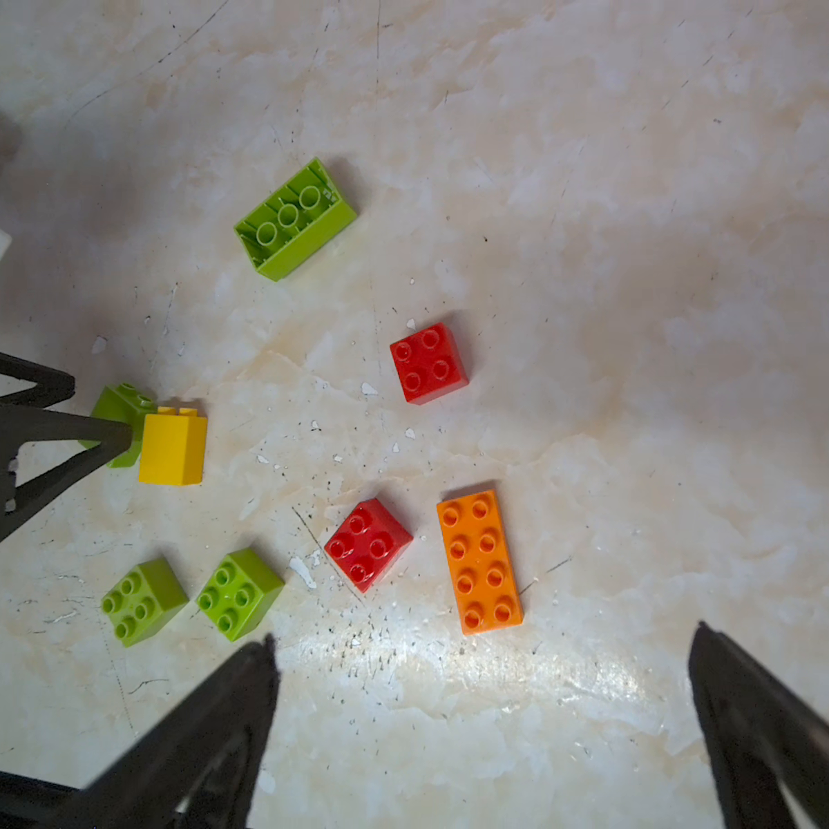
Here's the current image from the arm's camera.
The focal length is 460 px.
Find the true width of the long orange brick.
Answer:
32 millimetres
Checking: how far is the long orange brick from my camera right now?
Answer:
240 millimetres
